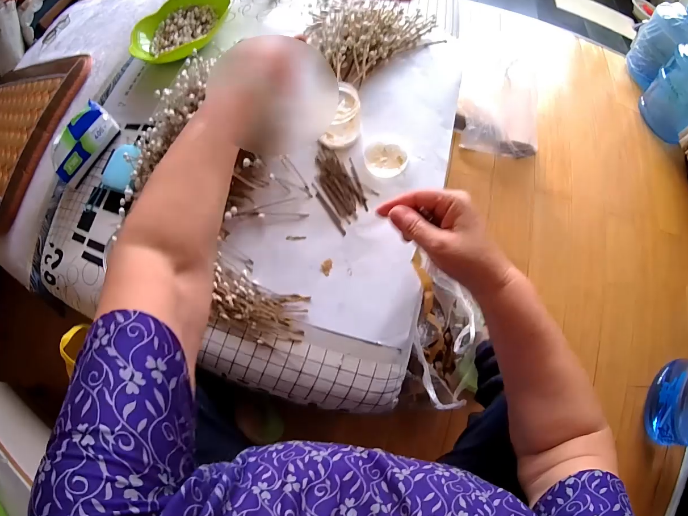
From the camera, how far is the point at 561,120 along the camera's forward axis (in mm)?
912

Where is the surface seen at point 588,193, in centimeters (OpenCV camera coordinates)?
(73.4, -17.7, 84.6)

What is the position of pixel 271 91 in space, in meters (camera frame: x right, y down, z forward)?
(-0.111, -0.240, 0.462)

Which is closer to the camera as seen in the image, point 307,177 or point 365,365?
point 365,365

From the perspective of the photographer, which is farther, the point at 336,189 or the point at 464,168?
the point at 464,168

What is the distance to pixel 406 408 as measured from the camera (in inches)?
27.70

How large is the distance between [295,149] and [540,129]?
81.8 centimetres

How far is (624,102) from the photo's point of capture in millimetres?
942

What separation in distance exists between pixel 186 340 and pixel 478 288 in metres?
0.24

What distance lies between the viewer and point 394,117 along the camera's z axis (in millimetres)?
494

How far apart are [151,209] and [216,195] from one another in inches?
2.71

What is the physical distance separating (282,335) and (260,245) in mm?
122

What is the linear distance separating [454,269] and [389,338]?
161 millimetres

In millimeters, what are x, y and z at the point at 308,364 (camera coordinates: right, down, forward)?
(-44, 129, 407)

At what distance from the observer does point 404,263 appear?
433 millimetres

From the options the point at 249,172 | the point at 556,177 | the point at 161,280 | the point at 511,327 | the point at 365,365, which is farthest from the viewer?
the point at 556,177

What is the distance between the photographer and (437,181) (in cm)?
46.7

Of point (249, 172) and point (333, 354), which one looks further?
point (249, 172)

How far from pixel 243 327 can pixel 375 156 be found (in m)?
0.29

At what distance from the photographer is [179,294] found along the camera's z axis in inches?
9.60

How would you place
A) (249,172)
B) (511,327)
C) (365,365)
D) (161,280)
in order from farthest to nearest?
(249,172) > (365,365) > (511,327) > (161,280)

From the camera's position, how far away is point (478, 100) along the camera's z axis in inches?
34.54

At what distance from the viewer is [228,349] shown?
416mm
